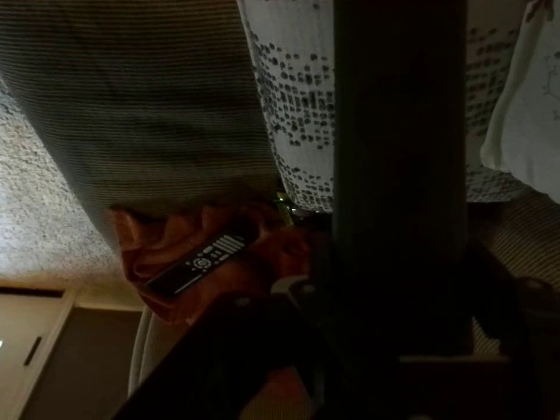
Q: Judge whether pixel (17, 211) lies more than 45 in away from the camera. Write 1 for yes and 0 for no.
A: 1
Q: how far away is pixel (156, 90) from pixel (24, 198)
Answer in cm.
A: Roughly 109.1 cm.
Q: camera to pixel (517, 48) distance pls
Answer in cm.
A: Roughly 26.3 cm.
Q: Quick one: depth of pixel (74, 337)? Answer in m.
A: Roughly 1.692 m.
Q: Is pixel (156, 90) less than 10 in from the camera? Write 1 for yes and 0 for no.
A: 0
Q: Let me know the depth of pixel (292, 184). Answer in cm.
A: Roughly 41.8 cm.
